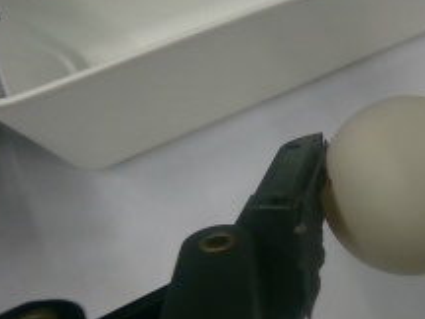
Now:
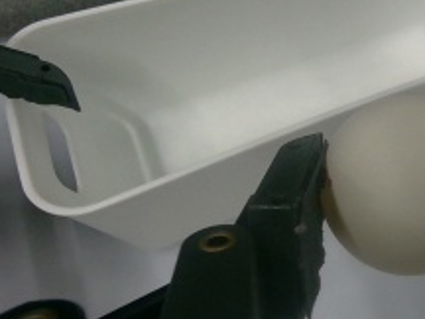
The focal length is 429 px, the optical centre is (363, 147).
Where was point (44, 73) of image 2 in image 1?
out of view
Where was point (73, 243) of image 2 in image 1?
[15, 170]
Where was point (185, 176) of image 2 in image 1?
[104, 70]
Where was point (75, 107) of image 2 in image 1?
out of view
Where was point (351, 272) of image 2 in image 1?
hidden
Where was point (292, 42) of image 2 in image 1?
out of view
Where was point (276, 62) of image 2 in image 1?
out of view
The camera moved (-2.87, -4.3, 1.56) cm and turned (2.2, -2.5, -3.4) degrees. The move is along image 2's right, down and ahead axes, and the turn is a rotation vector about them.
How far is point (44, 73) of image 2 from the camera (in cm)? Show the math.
Match in image 1: out of view, so can't triangulate
Depth ≈ 16.0 cm
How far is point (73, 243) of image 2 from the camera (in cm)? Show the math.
Match in image 1: (15, 170)
Lens distortion: small
Corrected for the turn = (15, 170) rotated by (-2.2, 2.5, 3.4) degrees = (43, 166)
Disparity in y = 166 - 243 = -77 px
Pixels from centre = 166 - 147 = 19 px
Depth = (focal length × move down - pixels from centre × move ahead) / disparity = (429 × (-4.3) - 19 × 1.56) / (-77) = (-1844.7 - 29.64) / (-77) = -1874.34 / (-77) = 24.3 cm
